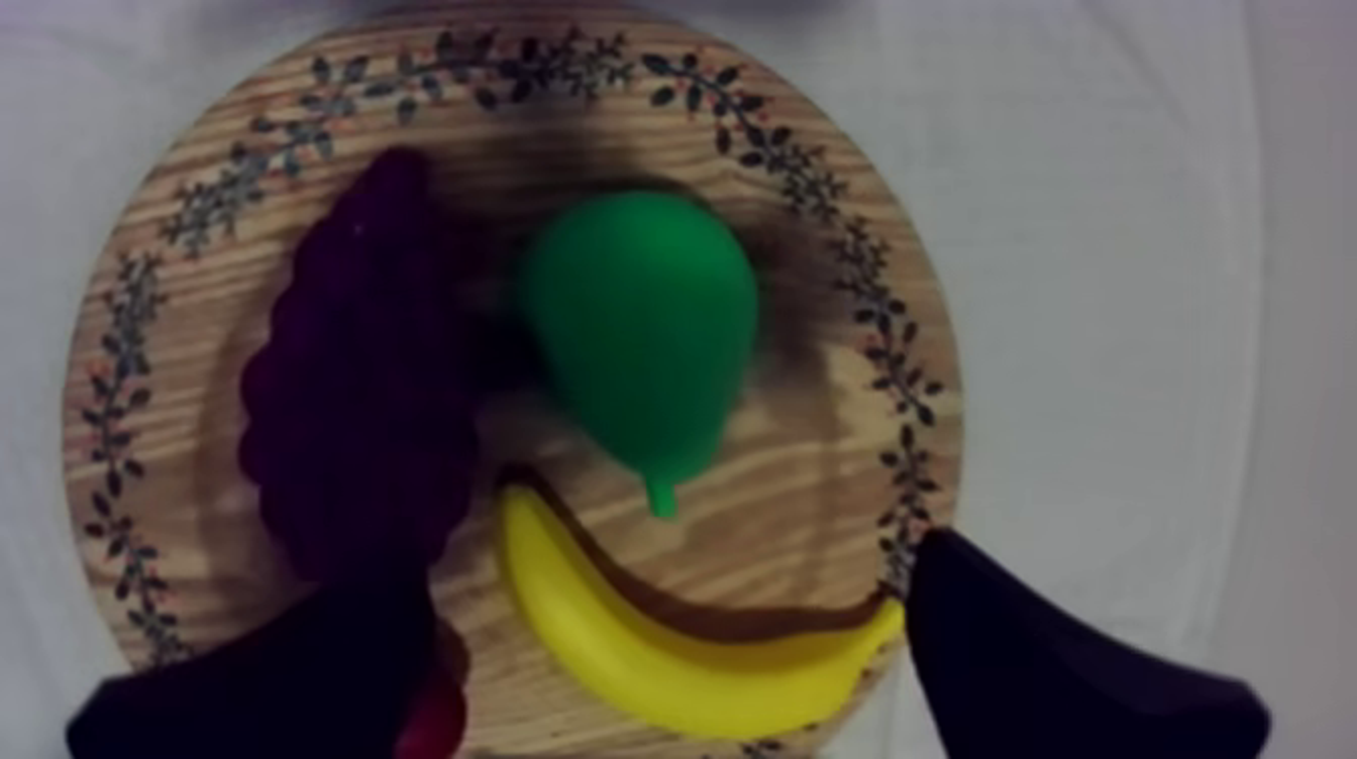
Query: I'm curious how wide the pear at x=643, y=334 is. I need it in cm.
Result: Around 6.0 centimeters across.
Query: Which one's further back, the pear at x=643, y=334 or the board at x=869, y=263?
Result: Farther: the board
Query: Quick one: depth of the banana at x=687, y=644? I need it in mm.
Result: Depth: 240 millimeters.
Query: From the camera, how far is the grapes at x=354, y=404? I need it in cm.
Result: Roughly 17.7 centimeters from the viewpoint.
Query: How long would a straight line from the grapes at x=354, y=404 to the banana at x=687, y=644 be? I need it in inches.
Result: My estimate is 5.0 inches.
